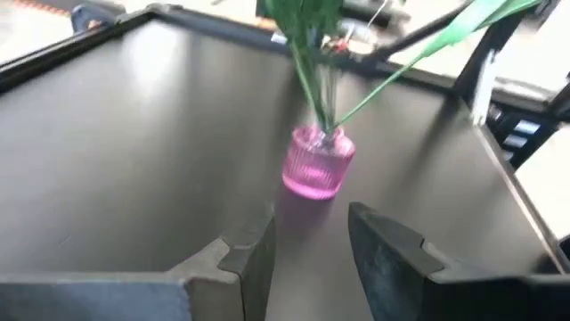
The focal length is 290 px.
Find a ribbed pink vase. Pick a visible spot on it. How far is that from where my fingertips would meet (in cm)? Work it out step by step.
Where the fingertips would meet: pixel (314, 213), depth ≈ 11.0 cm
Ribbed pink vase: pixel (321, 152), depth ≈ 28.7 cm
Ahead = object depth − fingertip depth = 28.7 − 11.0 = 17.7 cm
Right of the fingertips ≈ 2.4 cm
Down from the fingertips ≈ -2.9 cm
Straight-line distance = √(ahead² + right² + down²) = √(17.7² + 2.4² + (-2.9)²) = 18.1 cm
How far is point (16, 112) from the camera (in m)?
0.348
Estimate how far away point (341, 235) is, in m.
0.305
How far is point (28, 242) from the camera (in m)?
0.237
